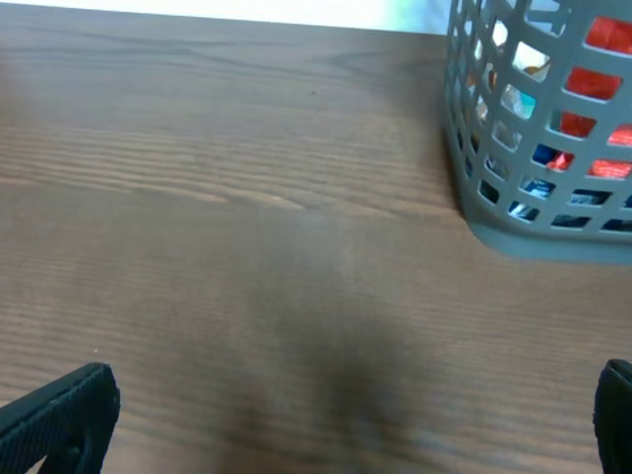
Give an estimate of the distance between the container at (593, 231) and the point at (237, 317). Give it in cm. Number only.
23.7
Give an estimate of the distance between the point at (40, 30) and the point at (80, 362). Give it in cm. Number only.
49.4
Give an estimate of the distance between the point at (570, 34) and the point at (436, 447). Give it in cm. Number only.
20.9
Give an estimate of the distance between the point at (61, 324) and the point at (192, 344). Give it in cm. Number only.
8.4
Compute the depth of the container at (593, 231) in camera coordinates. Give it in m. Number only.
0.274
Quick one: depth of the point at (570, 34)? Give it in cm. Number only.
18.5
